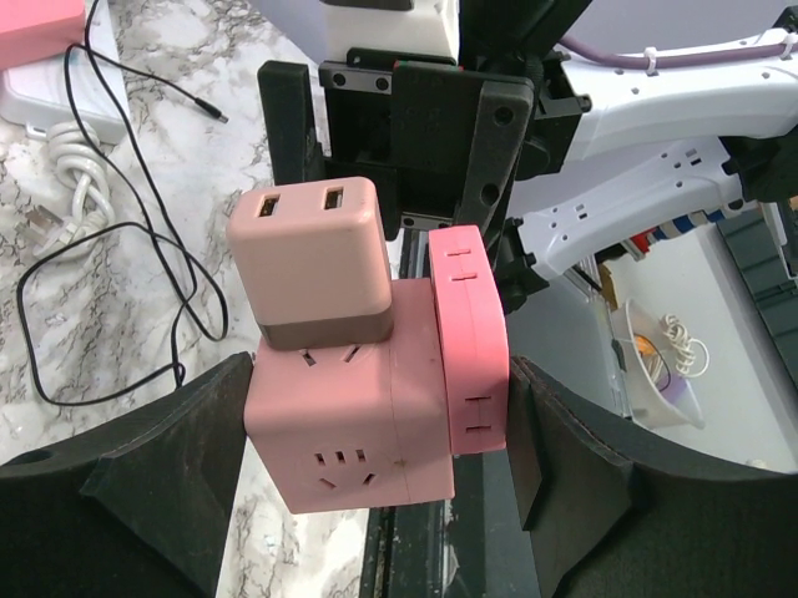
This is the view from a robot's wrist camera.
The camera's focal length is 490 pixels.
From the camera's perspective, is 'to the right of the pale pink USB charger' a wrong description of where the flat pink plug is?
no
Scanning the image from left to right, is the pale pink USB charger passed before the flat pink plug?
yes
